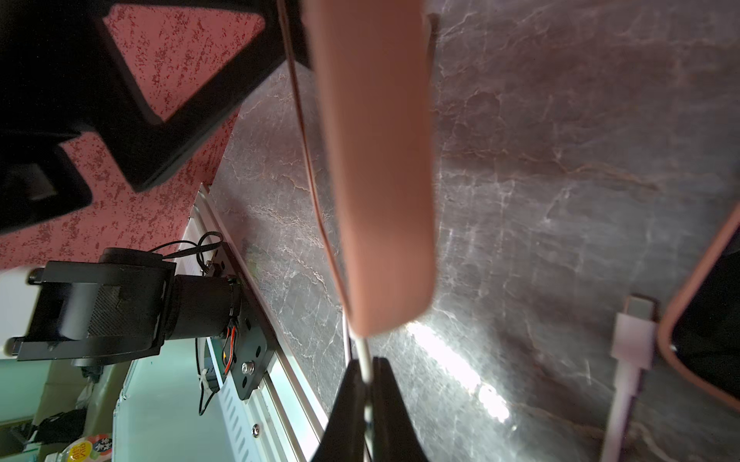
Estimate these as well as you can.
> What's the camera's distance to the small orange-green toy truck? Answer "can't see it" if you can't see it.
can't see it
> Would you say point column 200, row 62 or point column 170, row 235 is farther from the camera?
point column 170, row 235
